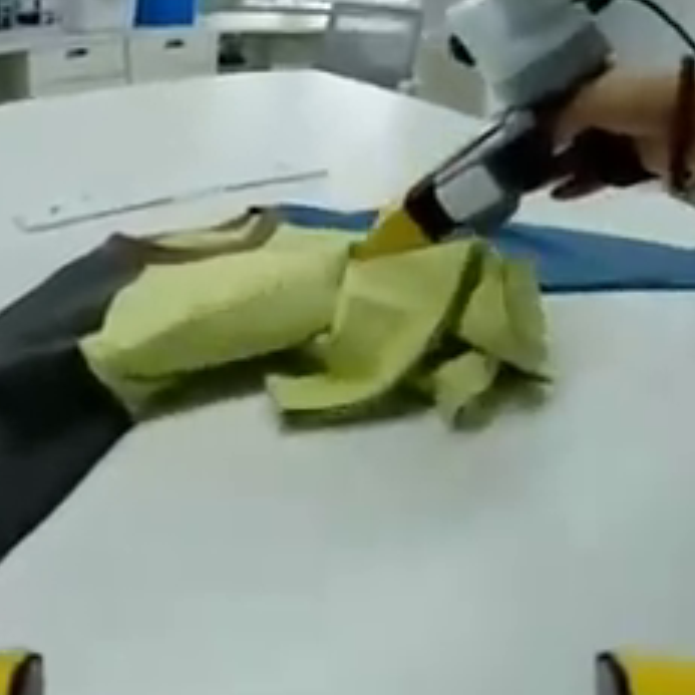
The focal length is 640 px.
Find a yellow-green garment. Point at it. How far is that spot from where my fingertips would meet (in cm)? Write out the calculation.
Where the fingertips would meet: pixel (298, 643), depth ≈ 12.4 cm
Yellow-green garment: pixel (440, 320), depth ≈ 30.1 cm
Forward = object depth - fingertip depth = 30.1 - 12.4 = 17.7 cm
Right of the fingertips ≈ 6.5 cm
Down from the fingertips ≈ -8.8 cm
Straight-line distance = √(forward² + right² + down²) = √(17.7² + 6.5² + (-8.8)²) = 20.8 cm
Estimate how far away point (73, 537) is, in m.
0.229
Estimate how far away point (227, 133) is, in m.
0.717
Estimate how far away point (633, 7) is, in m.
3.780
